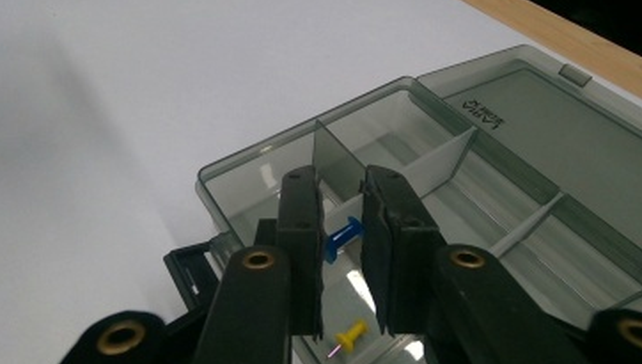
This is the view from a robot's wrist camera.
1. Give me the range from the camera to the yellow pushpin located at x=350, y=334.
16.0 cm.
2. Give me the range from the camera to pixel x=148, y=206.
20.1 cm.
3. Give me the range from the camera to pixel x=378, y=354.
15.7 cm.
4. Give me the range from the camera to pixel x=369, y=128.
22.4 cm.
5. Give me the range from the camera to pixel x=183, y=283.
14.2 cm.
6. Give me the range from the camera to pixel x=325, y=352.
16.1 cm.
